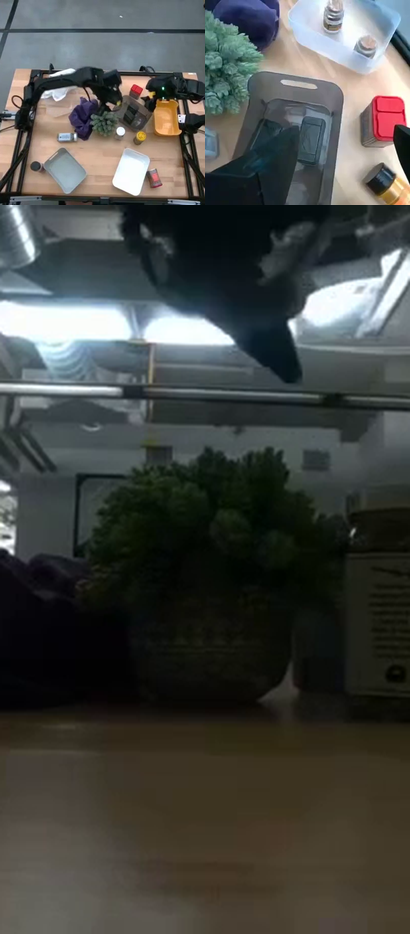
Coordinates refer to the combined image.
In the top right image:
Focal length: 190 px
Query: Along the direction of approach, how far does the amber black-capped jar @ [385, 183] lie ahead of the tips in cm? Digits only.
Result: 11.2
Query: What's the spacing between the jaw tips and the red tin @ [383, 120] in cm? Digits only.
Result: 16.5
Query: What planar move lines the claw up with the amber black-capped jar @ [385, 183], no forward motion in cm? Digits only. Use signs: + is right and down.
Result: [+7.1, +14.7]
